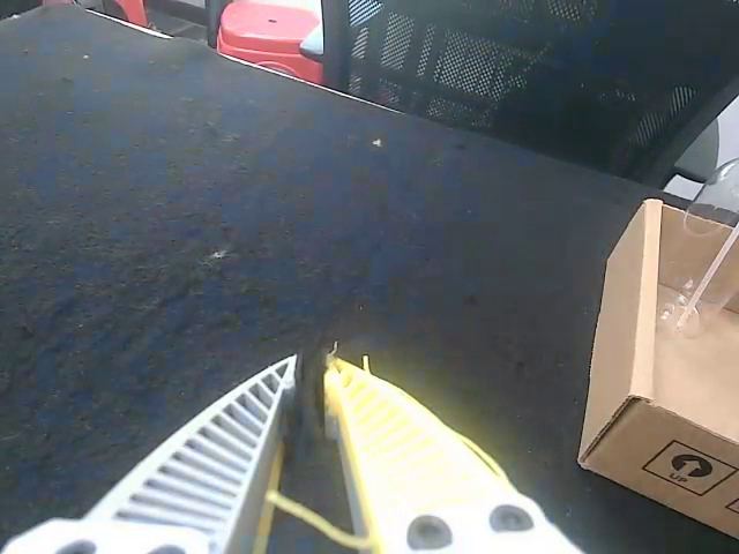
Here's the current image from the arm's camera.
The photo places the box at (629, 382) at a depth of 20 centimetres.
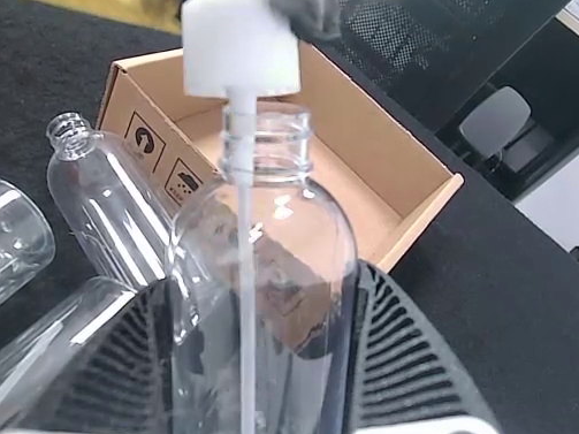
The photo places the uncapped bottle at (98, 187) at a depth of 22 centimetres.
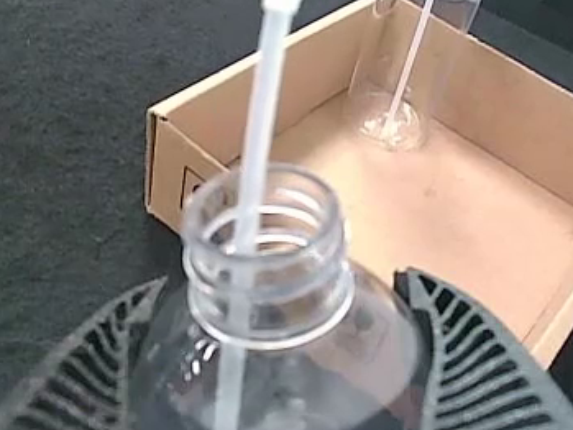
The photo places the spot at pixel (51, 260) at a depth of 27 centimetres.
